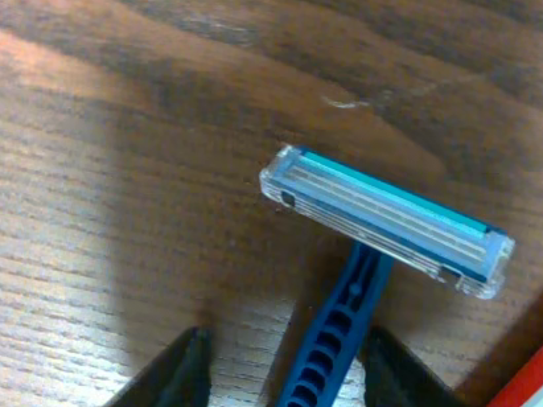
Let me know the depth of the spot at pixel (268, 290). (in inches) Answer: 3.8 in or so.
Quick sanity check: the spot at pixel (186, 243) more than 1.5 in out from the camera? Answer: yes
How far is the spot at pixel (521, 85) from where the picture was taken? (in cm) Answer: 8.4 cm, roughly.
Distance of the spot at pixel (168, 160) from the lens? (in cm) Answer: It's roughly 9.0 cm from the lens.
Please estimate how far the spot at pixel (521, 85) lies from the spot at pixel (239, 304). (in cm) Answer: Somewhere around 7.5 cm.
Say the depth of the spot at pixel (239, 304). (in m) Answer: It's about 0.096 m away.
